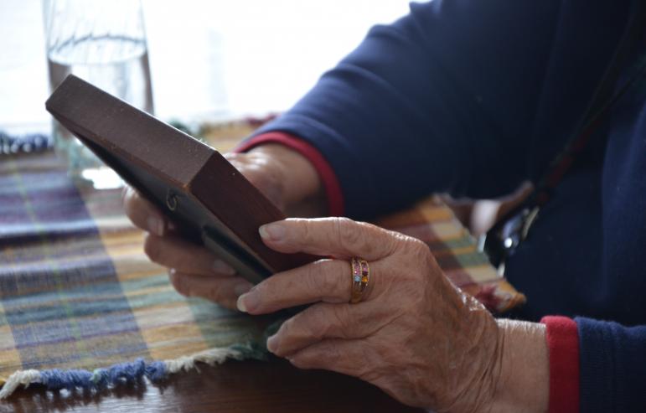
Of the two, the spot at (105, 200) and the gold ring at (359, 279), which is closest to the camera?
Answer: gold ring at (359, 279)
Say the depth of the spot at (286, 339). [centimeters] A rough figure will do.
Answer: 64
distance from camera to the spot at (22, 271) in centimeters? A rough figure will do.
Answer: 73
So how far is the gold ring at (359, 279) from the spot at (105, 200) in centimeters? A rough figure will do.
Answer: 24
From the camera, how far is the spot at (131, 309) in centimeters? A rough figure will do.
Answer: 71
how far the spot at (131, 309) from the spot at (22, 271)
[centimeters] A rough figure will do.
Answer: 6
